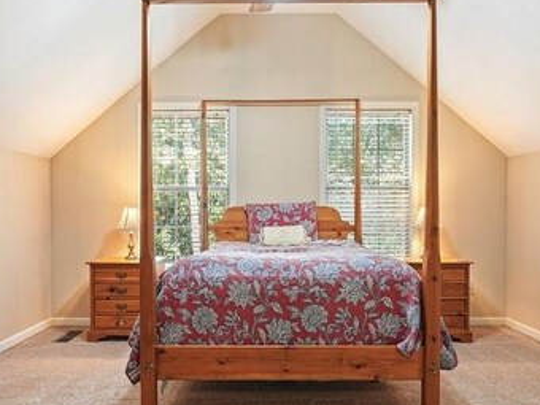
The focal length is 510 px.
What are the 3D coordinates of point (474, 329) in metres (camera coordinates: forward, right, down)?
(4.84, 1.91, 1.20)

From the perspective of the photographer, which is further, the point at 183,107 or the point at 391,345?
the point at 183,107

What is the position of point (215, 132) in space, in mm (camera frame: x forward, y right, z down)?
(5097, -548, -689)

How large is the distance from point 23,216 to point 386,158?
343cm

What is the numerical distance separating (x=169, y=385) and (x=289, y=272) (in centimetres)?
118

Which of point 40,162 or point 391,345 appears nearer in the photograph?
point 391,345

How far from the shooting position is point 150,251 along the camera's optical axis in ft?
8.53

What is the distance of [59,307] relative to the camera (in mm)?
4902

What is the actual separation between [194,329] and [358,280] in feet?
2.97

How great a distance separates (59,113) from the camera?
14.2 feet

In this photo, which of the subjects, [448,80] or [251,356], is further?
[448,80]

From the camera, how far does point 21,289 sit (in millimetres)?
4321

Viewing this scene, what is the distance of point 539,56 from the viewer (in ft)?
11.4

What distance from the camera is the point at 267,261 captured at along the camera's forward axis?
284 centimetres

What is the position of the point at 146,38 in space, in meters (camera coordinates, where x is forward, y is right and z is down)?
(2.61, -0.63, -0.83)

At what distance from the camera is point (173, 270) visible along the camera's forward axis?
2.78 meters

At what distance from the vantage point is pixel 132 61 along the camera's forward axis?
14.9 ft

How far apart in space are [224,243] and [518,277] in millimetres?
2744

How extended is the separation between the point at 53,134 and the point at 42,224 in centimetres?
87

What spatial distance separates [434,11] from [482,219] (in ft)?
9.53

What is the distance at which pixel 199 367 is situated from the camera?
2.65 metres
